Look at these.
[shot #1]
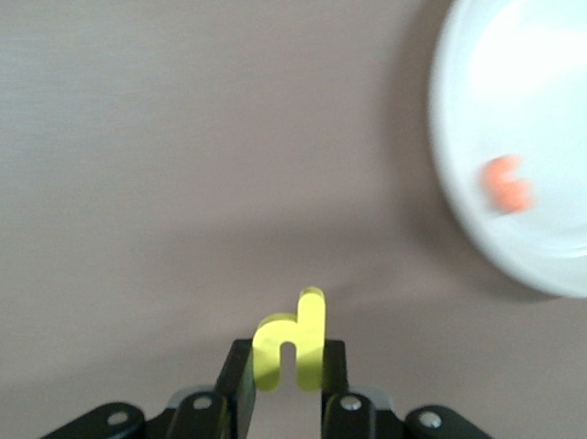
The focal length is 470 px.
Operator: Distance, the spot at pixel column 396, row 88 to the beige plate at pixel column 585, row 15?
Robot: around 4.5 in
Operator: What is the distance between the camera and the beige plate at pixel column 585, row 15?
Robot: around 9.4 in
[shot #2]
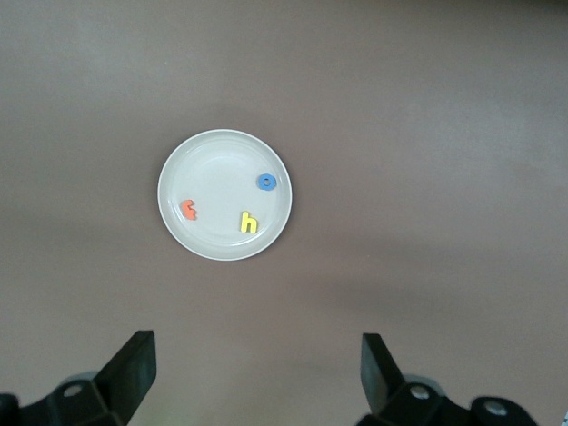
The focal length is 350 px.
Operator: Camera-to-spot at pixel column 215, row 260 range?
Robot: around 22.4 in
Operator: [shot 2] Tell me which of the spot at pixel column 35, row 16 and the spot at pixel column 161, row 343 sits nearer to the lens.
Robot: the spot at pixel column 35, row 16
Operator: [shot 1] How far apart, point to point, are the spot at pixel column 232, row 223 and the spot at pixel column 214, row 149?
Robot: around 1.4 in
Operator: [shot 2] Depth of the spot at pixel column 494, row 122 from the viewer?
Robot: around 21.3 in
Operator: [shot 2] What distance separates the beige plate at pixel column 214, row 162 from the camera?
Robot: around 20.9 in
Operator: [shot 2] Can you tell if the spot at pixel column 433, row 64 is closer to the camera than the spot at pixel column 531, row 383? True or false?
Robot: true
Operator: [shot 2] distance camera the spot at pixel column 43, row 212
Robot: around 21.3 in
